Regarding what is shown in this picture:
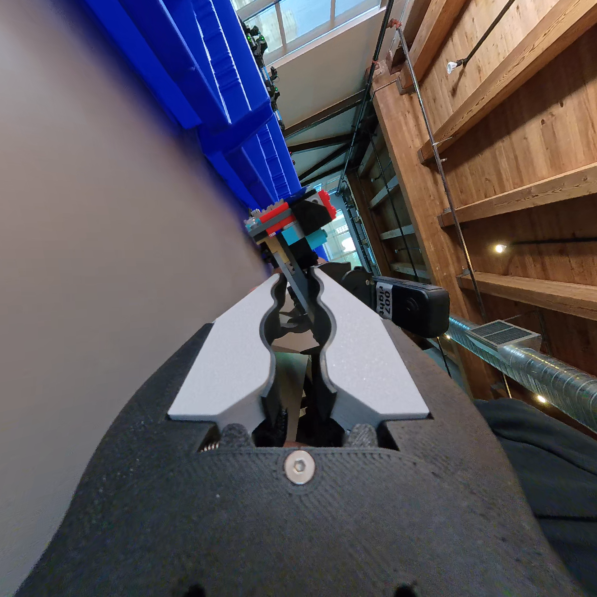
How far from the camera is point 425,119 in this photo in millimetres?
3416

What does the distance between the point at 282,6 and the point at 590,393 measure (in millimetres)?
4958

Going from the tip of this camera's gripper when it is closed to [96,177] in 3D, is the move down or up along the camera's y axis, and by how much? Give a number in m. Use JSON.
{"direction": "up", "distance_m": 0.050}

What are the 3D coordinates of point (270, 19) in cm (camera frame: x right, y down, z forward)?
(-32.8, -332.0, 298.3)

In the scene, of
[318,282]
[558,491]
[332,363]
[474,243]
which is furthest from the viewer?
[474,243]

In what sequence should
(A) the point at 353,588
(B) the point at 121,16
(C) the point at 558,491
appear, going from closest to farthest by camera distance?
1. (A) the point at 353,588
2. (B) the point at 121,16
3. (C) the point at 558,491

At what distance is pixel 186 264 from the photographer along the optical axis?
18.9cm

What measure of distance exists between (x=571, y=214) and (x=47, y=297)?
4025mm

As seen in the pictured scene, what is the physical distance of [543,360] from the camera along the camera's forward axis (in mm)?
2546

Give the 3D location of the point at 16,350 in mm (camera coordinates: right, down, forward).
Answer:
(-88, 16, 78)

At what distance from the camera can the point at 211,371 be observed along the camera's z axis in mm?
75

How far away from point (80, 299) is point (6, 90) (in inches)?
3.68

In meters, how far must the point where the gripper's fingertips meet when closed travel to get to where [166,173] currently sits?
0.155

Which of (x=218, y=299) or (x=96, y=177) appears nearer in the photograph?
(x=96, y=177)

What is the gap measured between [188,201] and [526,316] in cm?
493.3

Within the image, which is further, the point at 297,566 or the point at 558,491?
the point at 558,491

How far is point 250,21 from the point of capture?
9.492 ft

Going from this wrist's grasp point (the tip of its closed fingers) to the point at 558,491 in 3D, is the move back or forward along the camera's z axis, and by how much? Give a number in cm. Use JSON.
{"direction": "forward", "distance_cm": 8.1}

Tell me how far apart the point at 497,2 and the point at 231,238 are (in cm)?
426.8

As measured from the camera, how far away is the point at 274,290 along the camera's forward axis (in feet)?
0.376

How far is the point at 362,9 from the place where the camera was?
331.3 cm

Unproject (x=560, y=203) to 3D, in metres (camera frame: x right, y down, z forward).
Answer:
(2.837, -1.030, 2.715)

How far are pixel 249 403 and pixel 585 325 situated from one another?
440.9 centimetres

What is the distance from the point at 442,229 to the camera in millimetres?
4761

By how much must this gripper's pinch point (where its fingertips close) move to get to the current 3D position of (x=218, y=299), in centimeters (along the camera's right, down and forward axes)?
(-7.0, 1.7, 6.5)

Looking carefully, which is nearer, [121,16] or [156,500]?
[156,500]

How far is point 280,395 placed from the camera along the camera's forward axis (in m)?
0.277
